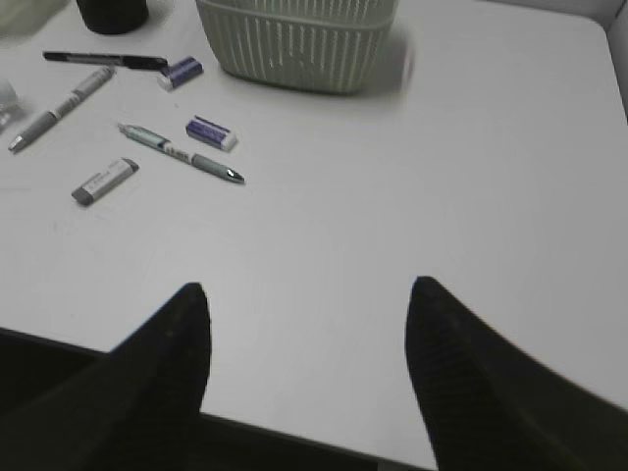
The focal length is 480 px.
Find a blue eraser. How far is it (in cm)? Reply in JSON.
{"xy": [206, 131], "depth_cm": 48.4}
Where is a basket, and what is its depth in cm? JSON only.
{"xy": [304, 44], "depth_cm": 47.7}
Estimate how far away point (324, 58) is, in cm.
48.9
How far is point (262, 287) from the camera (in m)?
0.399
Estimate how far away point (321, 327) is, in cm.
38.0
